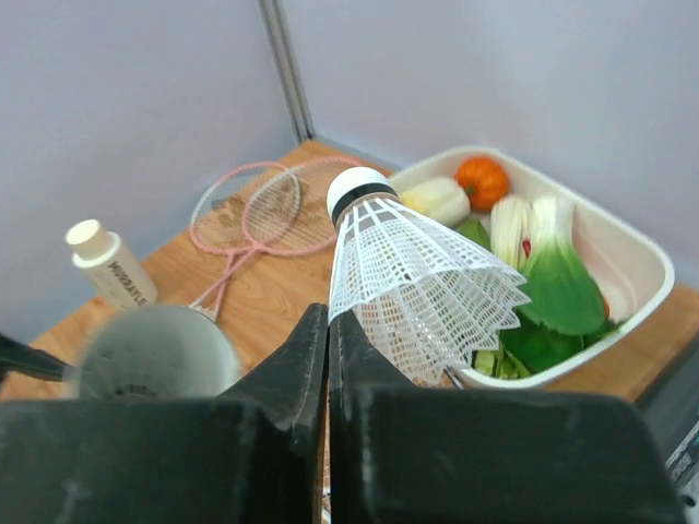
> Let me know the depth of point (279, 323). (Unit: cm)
64.7 cm.
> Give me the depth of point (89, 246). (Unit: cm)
60.4 cm.
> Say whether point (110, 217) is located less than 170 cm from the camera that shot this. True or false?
True.
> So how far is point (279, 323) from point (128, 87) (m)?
0.432 m.
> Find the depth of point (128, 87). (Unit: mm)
701 mm.
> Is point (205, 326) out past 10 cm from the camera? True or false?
True.
